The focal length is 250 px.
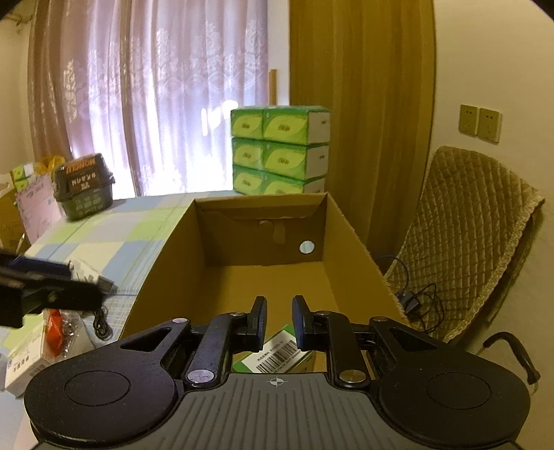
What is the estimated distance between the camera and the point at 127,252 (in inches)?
19.09

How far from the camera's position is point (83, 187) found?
1.925 feet

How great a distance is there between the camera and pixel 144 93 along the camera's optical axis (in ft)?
4.065

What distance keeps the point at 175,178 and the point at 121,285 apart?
1.338 m

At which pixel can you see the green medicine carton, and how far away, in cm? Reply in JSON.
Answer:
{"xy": [277, 356], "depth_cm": 16.3}

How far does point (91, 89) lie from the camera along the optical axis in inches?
44.47

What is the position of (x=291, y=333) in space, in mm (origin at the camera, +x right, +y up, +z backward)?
(11, -69, -180)

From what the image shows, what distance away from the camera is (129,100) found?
4.037 ft

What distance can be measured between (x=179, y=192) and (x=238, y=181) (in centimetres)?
106.2

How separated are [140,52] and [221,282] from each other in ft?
5.133

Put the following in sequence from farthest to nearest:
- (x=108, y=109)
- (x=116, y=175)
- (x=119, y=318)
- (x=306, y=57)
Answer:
(x=116, y=175) → (x=108, y=109) → (x=306, y=57) → (x=119, y=318)

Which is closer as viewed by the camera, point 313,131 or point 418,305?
point 313,131

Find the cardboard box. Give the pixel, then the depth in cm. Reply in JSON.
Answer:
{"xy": [350, 238], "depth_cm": 29.5}

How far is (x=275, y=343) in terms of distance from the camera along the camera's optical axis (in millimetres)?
173

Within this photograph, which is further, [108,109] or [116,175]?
[116,175]

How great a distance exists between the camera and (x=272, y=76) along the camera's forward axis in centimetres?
91.8

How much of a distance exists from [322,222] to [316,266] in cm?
8.2

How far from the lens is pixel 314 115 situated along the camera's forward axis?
51.3cm

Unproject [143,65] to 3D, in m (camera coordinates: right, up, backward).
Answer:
(-0.802, 1.050, -1.148)
